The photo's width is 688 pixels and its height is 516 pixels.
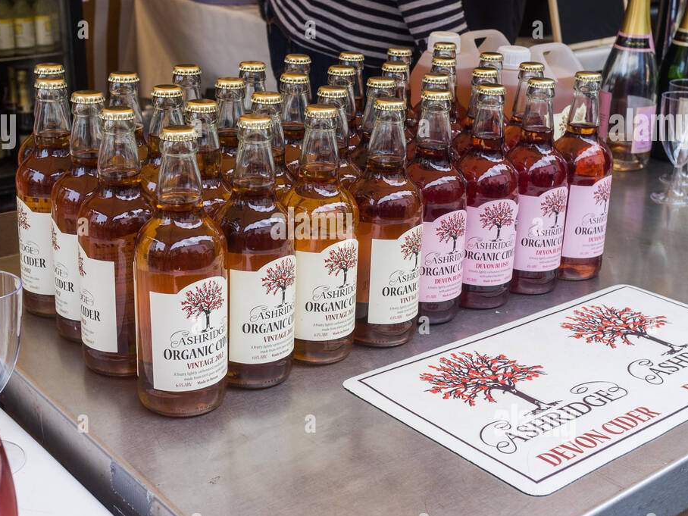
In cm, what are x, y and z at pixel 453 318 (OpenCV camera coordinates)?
(13, 7, 107)

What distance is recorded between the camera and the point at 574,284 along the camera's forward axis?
1.20 metres

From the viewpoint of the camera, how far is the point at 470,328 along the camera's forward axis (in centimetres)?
105

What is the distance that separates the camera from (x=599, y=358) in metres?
0.99

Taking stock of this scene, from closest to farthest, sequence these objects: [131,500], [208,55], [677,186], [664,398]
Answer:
[131,500], [664,398], [677,186], [208,55]

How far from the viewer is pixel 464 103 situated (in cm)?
133

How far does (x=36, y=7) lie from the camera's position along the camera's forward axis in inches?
132

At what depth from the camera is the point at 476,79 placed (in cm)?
107

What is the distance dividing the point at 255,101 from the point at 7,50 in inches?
109

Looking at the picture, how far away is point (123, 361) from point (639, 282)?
717 mm

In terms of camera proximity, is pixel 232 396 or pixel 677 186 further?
pixel 677 186

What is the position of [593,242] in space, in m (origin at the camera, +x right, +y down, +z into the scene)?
(0.33, -0.02, 1.18)

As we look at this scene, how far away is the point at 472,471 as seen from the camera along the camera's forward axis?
2.56 feet

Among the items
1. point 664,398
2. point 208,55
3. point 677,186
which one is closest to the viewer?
point 664,398

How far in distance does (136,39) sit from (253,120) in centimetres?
332

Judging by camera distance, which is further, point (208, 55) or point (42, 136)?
point (208, 55)

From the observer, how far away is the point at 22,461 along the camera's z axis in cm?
78

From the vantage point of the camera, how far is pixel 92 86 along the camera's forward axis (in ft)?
13.4

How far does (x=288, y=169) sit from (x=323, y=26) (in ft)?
3.09

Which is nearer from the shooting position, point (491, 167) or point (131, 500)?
point (131, 500)

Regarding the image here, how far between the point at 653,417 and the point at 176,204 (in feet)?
1.67

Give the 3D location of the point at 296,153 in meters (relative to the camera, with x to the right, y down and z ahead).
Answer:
(-0.06, -0.12, 1.02)

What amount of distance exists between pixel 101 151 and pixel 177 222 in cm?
13
